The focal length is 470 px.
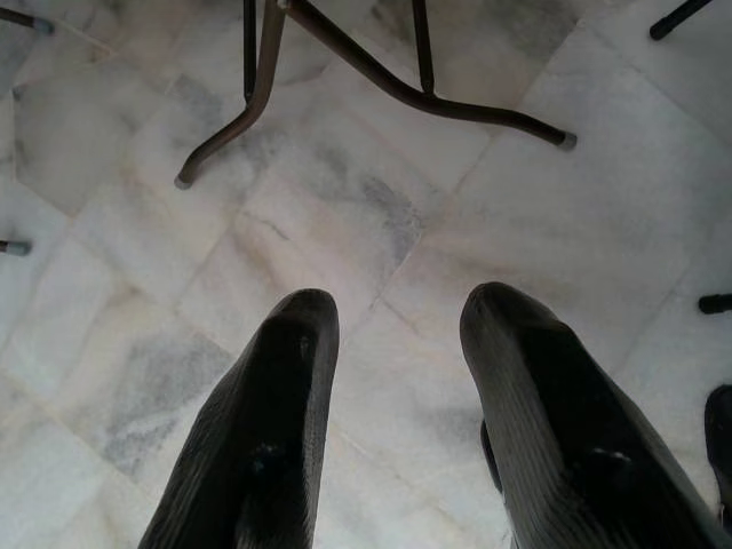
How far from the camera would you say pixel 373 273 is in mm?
716

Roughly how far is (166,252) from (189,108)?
274 mm

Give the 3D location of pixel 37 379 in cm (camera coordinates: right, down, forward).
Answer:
(-58.4, 18.5, 80.4)

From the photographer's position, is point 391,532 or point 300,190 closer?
point 391,532

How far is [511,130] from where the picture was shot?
0.721m

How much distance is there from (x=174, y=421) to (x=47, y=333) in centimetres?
30.5

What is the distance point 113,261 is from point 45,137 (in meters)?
0.315

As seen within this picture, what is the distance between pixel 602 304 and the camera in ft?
2.116

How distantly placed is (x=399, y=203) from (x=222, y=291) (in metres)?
0.323

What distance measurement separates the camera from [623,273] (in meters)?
0.647

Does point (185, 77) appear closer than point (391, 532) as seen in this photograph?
No

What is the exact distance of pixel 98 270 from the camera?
2.701 feet

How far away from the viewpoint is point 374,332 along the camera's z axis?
698 millimetres

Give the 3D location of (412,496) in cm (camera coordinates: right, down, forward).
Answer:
(5.7, 31.1, 64.4)

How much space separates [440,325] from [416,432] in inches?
6.16

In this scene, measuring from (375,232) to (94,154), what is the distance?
1.883 feet

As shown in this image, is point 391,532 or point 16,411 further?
point 16,411

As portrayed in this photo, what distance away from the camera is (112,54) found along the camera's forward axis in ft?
2.987

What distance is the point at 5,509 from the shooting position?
76.5 cm

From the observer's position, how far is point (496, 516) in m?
0.621

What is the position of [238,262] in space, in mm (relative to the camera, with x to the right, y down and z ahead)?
(-220, -18, 767)
